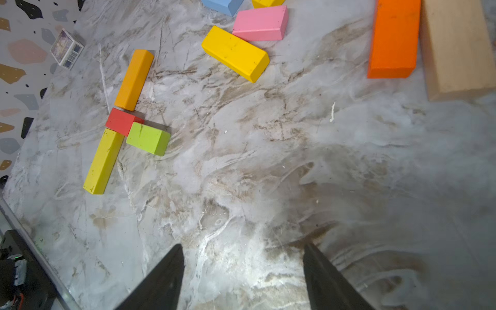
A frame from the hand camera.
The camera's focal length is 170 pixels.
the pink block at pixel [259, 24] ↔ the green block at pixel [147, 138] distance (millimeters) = 186
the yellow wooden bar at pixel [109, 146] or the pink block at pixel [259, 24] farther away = yellow wooden bar
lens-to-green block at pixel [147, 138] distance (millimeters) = 225
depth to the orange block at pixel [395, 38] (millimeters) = 140
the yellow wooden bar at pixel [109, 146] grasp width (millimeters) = 31
